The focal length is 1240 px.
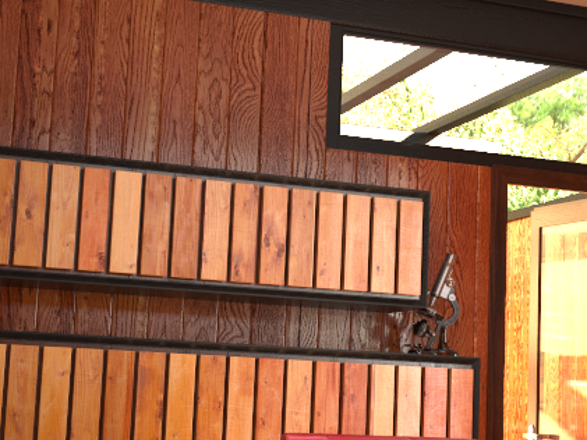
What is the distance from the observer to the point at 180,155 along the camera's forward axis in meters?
4.15

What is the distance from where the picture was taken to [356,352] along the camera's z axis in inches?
155

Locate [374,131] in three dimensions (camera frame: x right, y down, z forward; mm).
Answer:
(289, -316, 4417)

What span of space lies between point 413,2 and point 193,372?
64.8 inches

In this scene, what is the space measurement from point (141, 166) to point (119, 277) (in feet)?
1.15

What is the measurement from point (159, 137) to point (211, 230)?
0.48 metres

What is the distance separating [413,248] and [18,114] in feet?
4.41

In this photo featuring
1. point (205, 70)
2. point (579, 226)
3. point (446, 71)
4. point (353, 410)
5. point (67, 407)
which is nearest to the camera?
point (67, 407)

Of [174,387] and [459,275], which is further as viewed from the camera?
[459,275]

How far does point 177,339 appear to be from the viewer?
4061 millimetres

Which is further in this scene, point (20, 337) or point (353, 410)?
point (353, 410)

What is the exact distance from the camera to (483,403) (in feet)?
14.4

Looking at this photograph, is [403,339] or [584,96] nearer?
[403,339]

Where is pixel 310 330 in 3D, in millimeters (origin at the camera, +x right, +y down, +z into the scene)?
(57, 379, 4217)

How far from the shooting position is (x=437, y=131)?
4.50 m

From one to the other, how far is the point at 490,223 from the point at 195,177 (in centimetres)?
122

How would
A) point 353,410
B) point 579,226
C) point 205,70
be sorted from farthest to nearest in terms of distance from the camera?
point 579,226 → point 205,70 → point 353,410

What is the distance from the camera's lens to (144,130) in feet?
13.5

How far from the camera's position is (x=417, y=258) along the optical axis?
13.2 feet

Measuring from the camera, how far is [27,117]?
13.1 feet

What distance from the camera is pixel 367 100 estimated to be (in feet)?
14.5

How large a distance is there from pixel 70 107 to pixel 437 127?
4.37ft

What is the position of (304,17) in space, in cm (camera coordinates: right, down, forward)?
(4, -71, 436)
